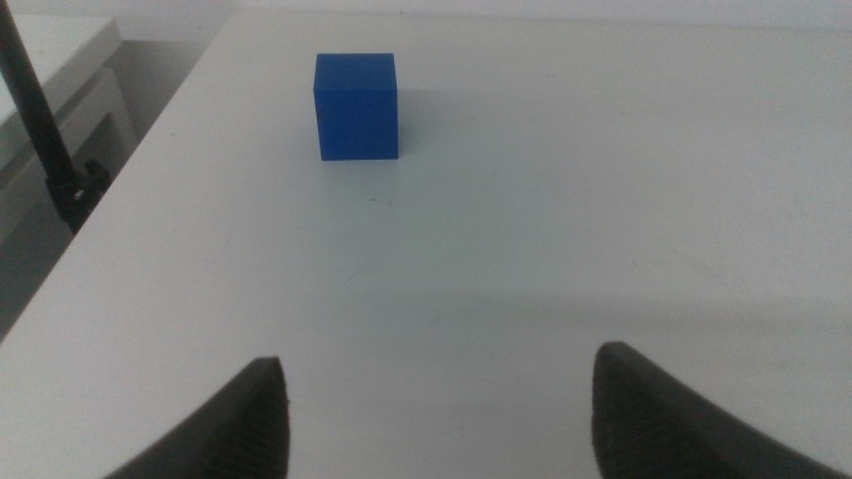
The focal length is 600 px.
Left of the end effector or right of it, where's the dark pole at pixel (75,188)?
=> Left, judging by the image.
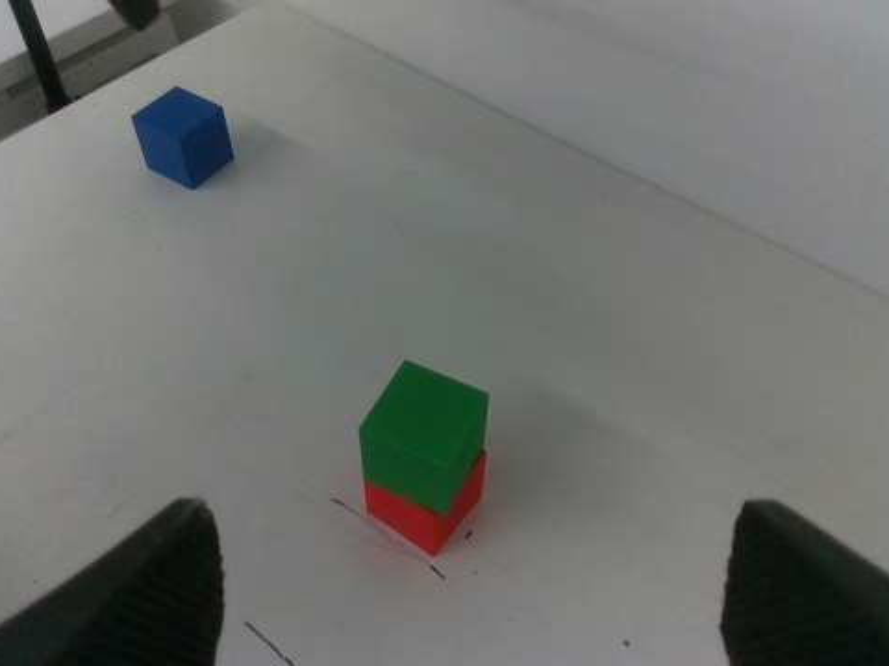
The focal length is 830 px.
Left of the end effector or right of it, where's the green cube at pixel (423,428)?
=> Left, judging by the image.
